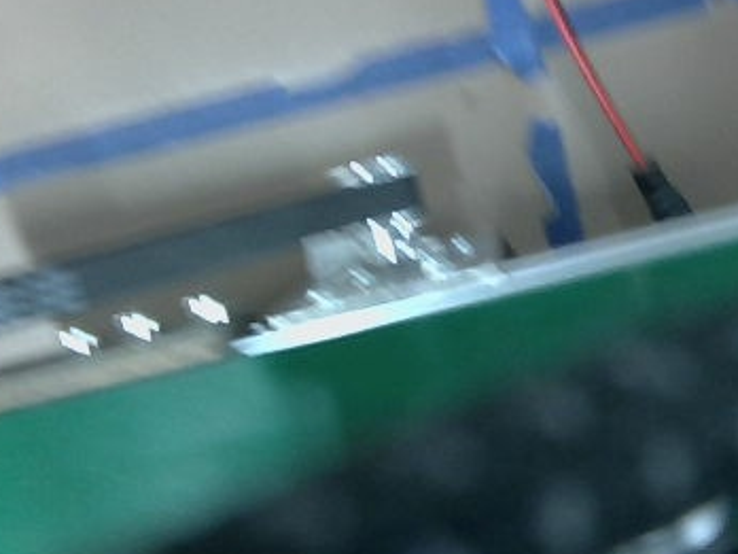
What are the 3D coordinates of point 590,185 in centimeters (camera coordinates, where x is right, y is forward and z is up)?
(6.9, 30.2, 2.8)

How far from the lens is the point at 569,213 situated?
0.996 feet

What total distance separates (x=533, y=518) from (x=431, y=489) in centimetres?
1.9

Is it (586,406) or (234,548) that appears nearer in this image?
(234,548)

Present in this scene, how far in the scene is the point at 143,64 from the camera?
318 mm

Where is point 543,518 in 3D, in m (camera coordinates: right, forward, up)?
(0.029, 0.161, -0.040)

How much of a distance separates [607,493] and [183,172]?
196 millimetres

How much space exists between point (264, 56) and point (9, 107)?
85 millimetres

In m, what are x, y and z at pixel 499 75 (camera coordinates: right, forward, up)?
(0.040, 0.302, 0.063)

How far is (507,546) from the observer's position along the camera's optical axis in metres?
0.158

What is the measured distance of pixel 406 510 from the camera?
15.4 centimetres

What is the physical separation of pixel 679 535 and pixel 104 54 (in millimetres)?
224

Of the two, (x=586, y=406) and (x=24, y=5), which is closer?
(x=586, y=406)

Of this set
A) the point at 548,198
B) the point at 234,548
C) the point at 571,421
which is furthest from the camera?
the point at 548,198

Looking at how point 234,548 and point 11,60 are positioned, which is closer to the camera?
point 234,548

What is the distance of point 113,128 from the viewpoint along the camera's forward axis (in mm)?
322

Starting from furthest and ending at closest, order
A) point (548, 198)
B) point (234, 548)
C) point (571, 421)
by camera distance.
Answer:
point (548, 198), point (571, 421), point (234, 548)

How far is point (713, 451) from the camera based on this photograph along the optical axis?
0.178 metres

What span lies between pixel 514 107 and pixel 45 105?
15.0 cm

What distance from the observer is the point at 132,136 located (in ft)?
1.054

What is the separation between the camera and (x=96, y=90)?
0.321 m

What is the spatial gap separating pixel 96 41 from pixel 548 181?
15.0cm

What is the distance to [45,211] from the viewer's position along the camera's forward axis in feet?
1.078
